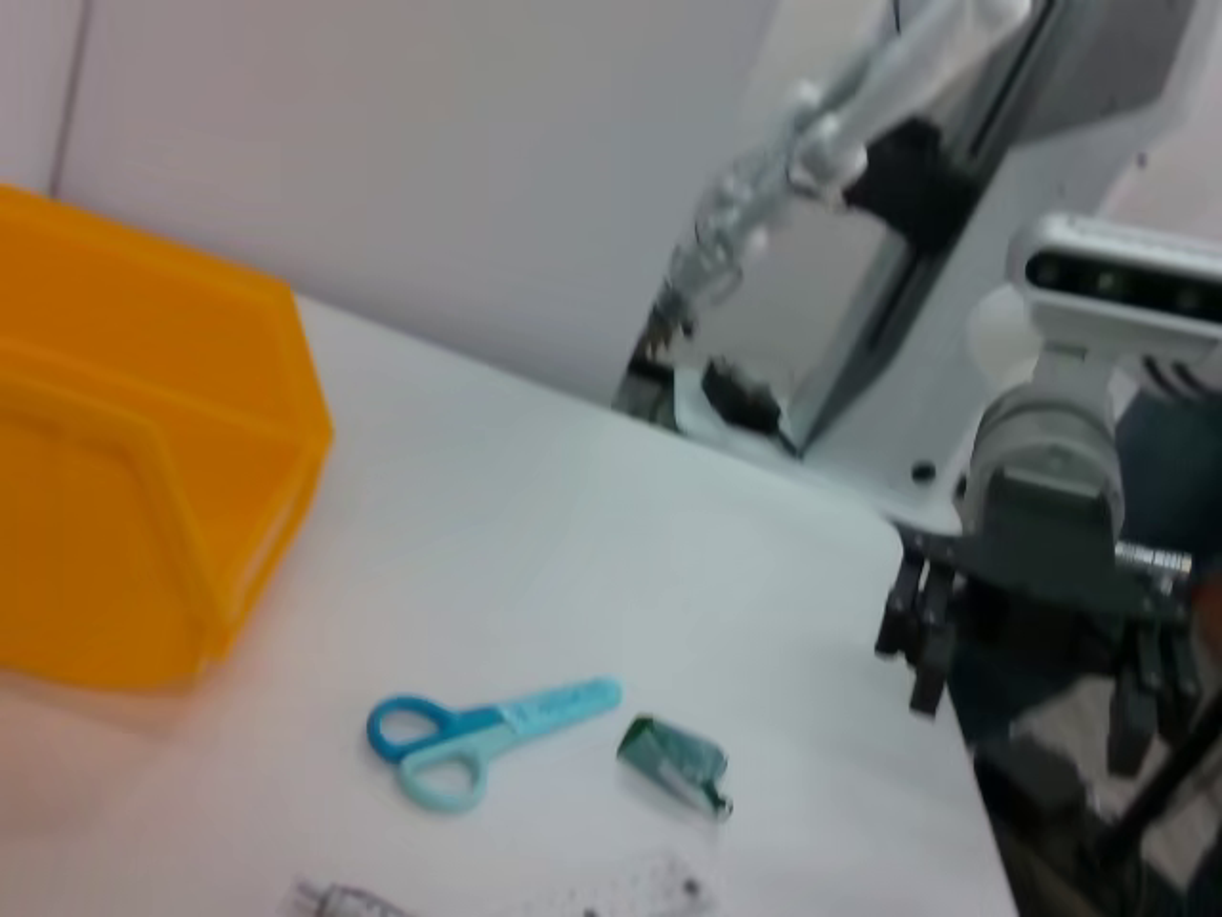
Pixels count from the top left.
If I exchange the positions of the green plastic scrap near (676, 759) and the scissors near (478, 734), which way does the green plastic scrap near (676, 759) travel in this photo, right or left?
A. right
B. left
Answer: B
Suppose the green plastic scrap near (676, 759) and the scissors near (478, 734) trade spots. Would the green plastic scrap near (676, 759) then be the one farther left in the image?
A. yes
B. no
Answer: A
